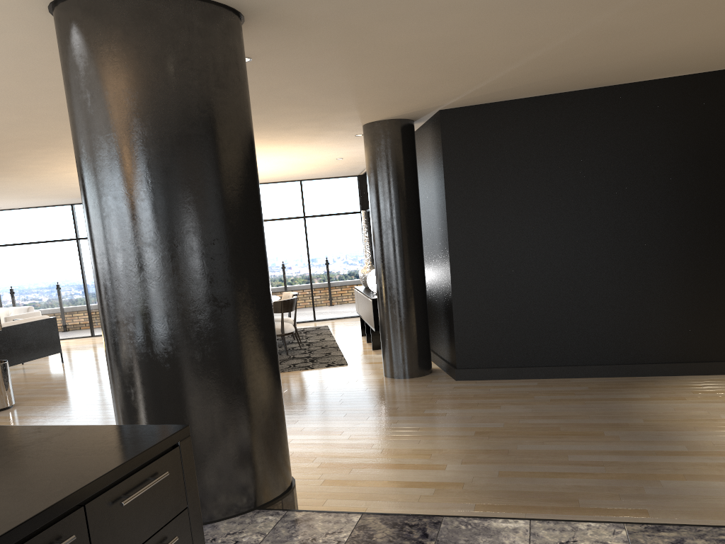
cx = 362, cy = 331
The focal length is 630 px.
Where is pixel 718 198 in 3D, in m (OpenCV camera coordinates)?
(3.21, -1.20, 5.63)

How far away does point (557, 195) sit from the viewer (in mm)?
5990

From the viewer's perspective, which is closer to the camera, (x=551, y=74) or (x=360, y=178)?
(x=551, y=74)

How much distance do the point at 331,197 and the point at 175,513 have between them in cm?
1071

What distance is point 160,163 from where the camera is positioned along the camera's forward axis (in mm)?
2884

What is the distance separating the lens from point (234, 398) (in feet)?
10.4

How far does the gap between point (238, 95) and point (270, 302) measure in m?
1.05

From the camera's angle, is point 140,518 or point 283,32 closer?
point 140,518

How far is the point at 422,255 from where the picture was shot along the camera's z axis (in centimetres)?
679

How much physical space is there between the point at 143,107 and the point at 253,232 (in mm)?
766

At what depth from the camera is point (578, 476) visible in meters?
3.86

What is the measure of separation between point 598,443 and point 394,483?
1513 millimetres

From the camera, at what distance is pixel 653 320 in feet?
19.5

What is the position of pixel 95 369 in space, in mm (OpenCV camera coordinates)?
(-3908, 549, 9163)

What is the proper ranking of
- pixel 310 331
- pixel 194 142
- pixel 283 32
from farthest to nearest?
pixel 310 331 > pixel 283 32 > pixel 194 142

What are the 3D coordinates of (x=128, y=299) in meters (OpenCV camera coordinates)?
(-1.10, -0.15, 2.95)

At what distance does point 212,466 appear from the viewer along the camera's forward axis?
3.13m

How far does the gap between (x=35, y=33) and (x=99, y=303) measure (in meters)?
1.43

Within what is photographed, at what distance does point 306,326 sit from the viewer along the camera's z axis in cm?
1168

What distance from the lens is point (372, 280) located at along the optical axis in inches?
336

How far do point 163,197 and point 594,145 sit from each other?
4.40 m

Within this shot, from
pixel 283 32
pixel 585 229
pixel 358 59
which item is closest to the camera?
pixel 283 32

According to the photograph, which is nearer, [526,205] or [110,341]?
[110,341]
